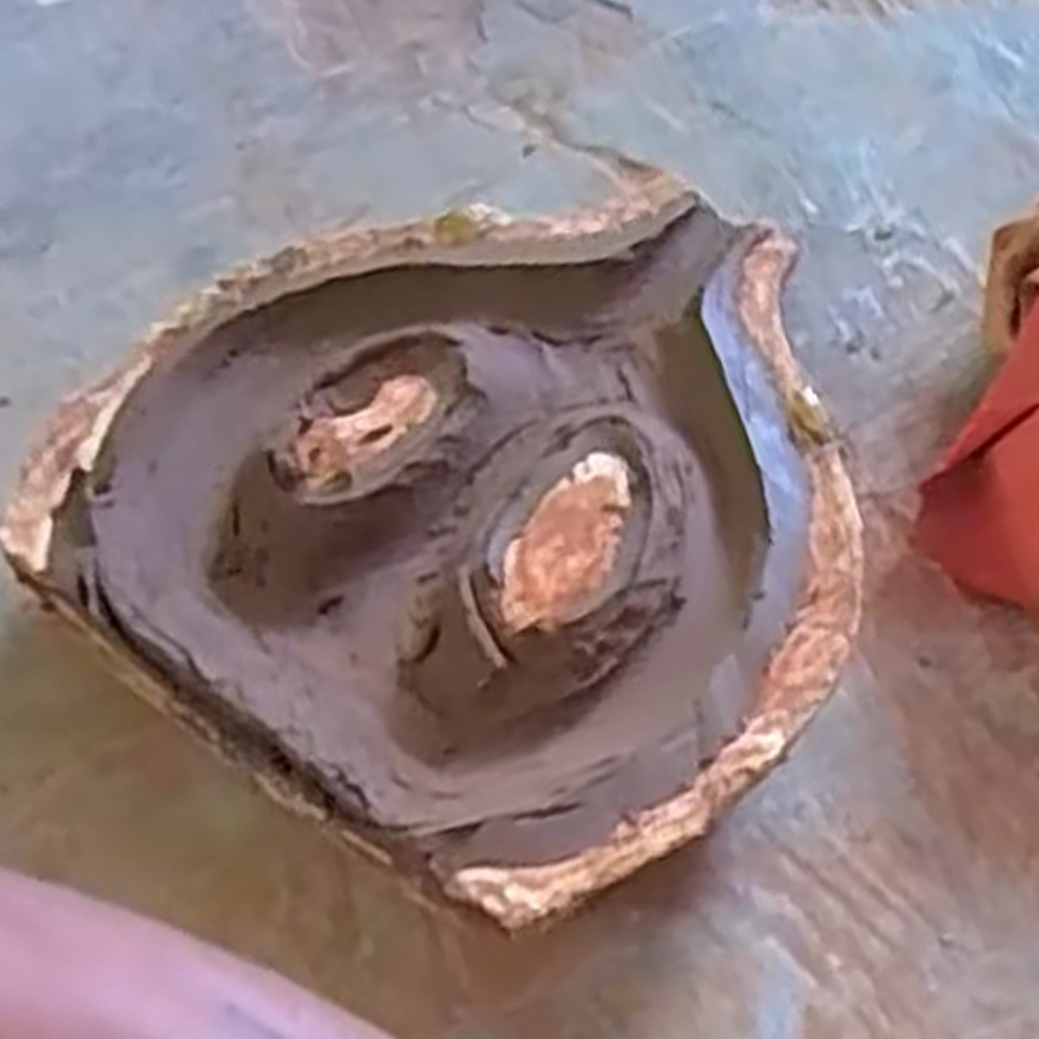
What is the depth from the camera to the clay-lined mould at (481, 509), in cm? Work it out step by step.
Edges: (0, 541), (864, 541)
Physical size across the view ~ 31.1 cm
Size in the image = 864 - 0 = 864 px
Focal length ~ 1520 px
Distance from the camera = focal length * physical size / size in the image = 1520 * 31.1 / 864 = 54.7 cm
